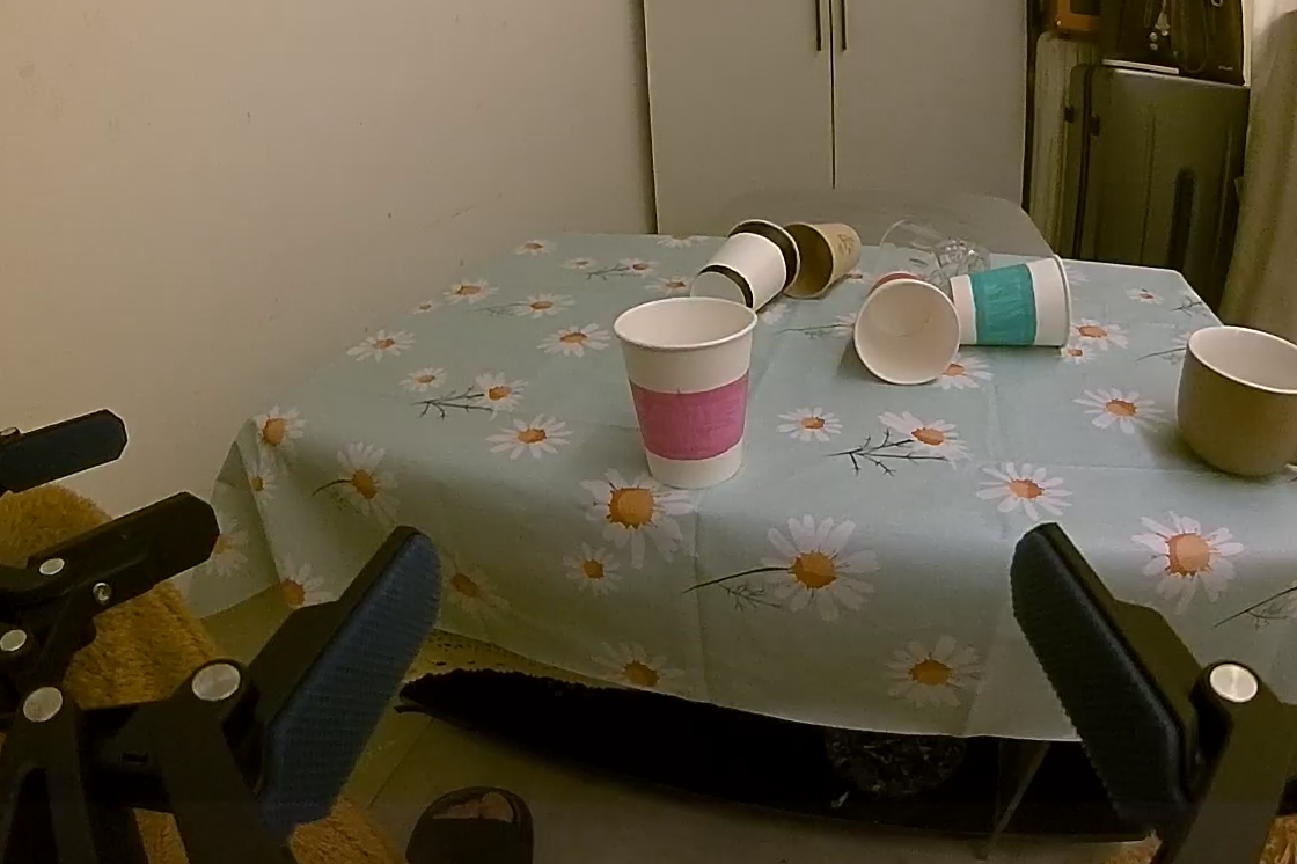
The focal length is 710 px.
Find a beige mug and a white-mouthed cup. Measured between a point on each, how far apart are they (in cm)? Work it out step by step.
Beige mug: at (1253, 393), depth: about 31.9 cm
White-mouthed cup: at (674, 378), depth: about 36.0 cm
Offset across the image: about 32.5 cm
Depth offset = 36.0 - 31.9 = 4.1 cm
Distance = sqrt(offset across the image^2 + depth offset^2) = sqrt(32.5^2 + 4.1^2) = 32.8 cm
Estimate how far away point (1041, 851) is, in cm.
48.8
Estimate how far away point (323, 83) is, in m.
0.848
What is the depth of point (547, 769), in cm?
62.2
